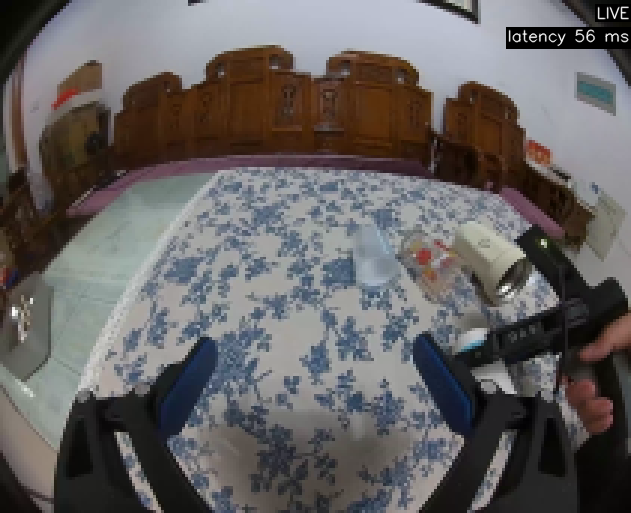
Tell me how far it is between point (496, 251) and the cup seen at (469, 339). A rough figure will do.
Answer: Around 16 centimetres
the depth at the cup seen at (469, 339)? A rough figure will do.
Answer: Around 21 centimetres
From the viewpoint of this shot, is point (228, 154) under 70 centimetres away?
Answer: No
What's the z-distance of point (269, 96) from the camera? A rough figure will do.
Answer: Around 108 centimetres
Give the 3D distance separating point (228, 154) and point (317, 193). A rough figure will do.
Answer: Around 98 centimetres
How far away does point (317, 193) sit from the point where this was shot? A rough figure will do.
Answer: Around 54 centimetres
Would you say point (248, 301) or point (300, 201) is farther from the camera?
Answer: Point (300, 201)
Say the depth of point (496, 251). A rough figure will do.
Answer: Around 28 centimetres
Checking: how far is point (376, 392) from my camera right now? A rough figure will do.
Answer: Around 21 centimetres
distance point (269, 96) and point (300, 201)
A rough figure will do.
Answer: Around 101 centimetres
